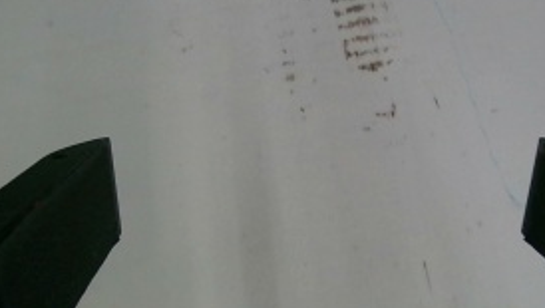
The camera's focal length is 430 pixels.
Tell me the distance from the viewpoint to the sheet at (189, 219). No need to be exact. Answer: about 24cm
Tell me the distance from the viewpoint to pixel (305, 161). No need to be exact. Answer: about 26cm
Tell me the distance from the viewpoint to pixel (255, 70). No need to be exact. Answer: about 27cm
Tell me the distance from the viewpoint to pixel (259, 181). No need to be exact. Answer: about 25cm
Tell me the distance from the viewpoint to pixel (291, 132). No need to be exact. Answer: about 26cm
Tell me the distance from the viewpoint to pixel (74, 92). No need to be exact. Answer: about 26cm
